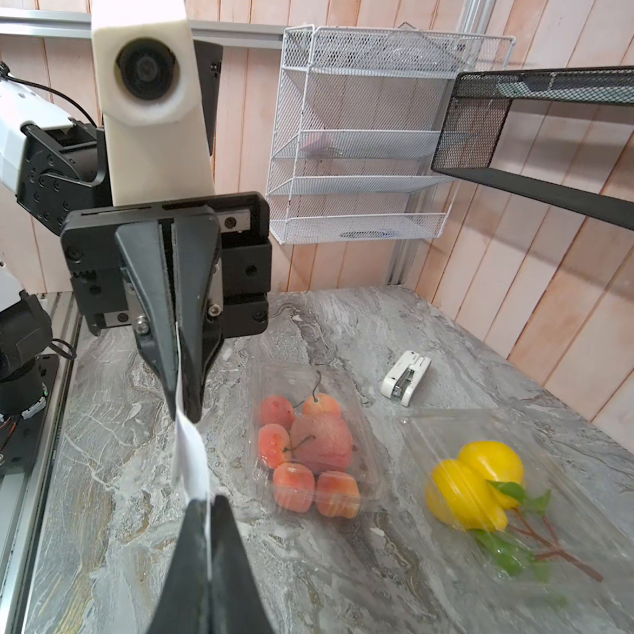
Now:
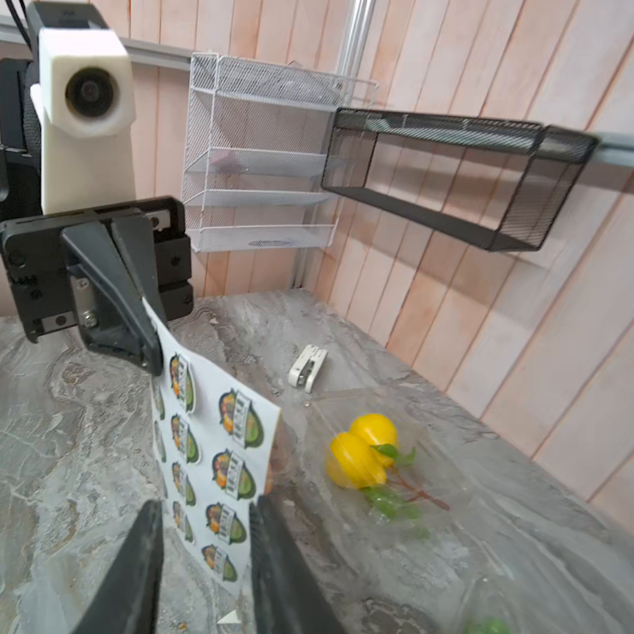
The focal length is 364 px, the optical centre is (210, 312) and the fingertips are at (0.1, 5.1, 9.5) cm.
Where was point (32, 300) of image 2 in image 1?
[91, 295]
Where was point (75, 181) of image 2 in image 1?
[140, 173]
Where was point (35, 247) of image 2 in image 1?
[91, 243]
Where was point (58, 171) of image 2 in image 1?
[122, 162]
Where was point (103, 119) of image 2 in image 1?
[162, 102]
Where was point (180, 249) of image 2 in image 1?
[257, 257]
